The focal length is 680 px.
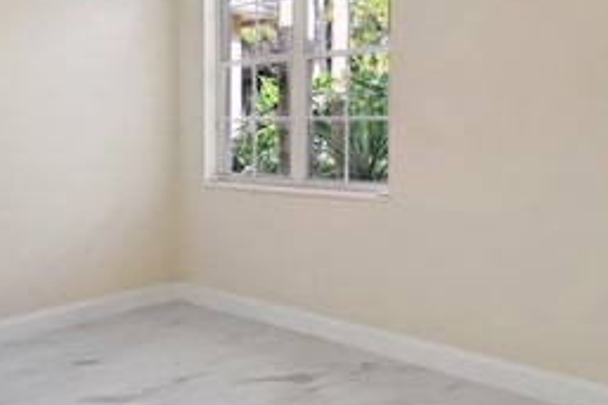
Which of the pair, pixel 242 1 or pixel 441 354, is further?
pixel 242 1

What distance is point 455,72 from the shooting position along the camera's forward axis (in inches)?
131

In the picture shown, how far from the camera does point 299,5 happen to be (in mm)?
3938

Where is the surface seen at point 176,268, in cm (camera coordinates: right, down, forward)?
(-87, 43, 455)

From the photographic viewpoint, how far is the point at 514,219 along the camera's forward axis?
3.23 m

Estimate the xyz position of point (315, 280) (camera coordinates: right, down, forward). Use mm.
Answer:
(34, 407, 3884)

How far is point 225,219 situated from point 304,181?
584 millimetres

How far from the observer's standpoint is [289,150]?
4.09m

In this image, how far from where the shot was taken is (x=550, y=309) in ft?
10.4

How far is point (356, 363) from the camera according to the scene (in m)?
3.53

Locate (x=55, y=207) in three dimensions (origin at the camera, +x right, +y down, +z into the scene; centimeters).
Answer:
(-142, 3, 372)

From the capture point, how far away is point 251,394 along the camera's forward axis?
3.10 meters

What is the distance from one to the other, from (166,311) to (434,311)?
167cm

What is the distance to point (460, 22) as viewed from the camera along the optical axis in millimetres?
3276

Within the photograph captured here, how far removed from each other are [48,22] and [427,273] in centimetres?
240

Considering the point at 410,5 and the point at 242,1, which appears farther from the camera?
the point at 242,1

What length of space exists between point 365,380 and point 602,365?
944 mm

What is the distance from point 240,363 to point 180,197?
4.60 feet

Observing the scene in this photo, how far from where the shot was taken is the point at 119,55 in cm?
402

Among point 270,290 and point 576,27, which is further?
point 270,290

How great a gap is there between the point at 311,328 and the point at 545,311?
4.05 feet
